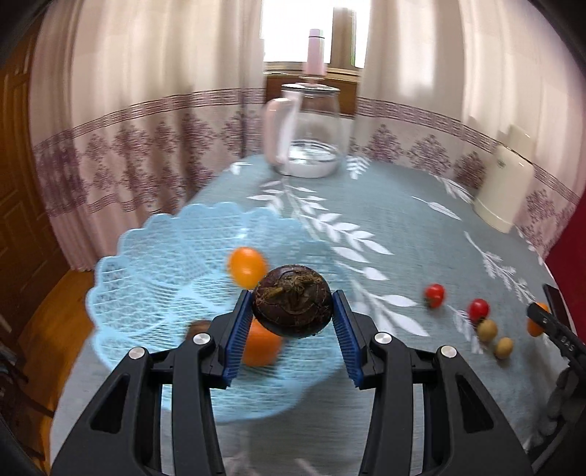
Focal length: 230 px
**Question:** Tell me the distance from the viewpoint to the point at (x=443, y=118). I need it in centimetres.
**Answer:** Roughly 45.9 cm

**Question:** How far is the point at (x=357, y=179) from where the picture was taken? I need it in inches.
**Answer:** Roughly 17.7 in

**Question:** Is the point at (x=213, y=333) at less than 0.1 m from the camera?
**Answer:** Yes

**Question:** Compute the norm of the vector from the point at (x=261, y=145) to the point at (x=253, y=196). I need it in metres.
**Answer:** Roughly 0.359 m

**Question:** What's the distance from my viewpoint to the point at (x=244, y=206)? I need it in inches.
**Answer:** Roughly 13.1 in

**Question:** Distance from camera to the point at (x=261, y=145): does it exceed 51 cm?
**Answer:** Yes

